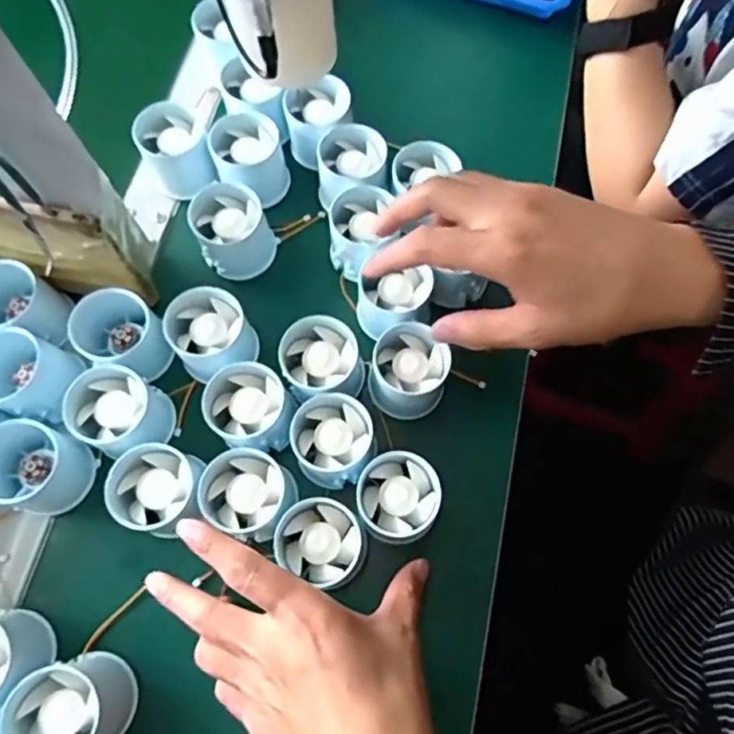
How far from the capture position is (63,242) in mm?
402

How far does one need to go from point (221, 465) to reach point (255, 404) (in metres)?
0.045

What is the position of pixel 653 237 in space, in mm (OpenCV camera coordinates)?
(150, -68, 308)

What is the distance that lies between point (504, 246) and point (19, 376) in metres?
0.335

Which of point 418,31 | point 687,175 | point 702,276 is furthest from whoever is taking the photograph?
point 418,31

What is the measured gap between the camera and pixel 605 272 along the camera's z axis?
295 mm

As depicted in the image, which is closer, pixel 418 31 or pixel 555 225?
pixel 555 225

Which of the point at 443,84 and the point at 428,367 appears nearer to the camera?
the point at 428,367

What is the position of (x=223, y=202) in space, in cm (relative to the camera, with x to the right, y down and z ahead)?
(-10.5, -12.2, 46.1)

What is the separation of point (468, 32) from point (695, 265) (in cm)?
42.2

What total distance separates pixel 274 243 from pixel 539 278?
0.248 metres

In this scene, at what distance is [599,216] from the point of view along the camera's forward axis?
315 mm

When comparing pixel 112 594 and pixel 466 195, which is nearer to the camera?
pixel 466 195

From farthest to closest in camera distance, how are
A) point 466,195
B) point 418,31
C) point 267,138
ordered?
point 418,31 → point 267,138 → point 466,195

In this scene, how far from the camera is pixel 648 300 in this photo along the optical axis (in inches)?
11.74

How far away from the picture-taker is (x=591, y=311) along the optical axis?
0.305 meters

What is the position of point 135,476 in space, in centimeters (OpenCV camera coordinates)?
(-14.5, 7.0, 39.6)

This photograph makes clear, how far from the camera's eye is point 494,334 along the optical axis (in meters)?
0.328

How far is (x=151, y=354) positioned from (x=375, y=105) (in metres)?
0.406

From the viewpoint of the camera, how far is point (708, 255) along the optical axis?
0.300 metres

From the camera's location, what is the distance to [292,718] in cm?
29.5

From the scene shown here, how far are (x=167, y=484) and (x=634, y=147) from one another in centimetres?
42.7

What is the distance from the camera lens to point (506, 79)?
62.4 centimetres
